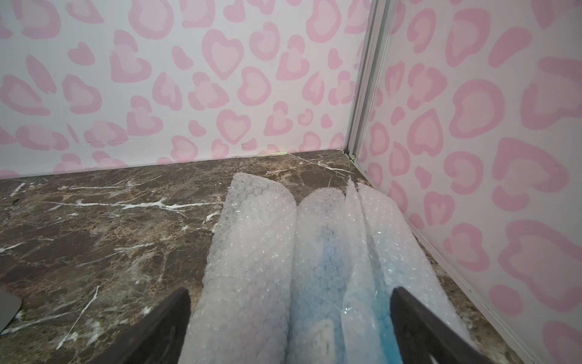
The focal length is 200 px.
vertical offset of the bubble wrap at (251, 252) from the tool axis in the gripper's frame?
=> down by 4.4 cm
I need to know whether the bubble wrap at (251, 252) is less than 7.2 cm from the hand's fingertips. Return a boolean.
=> false
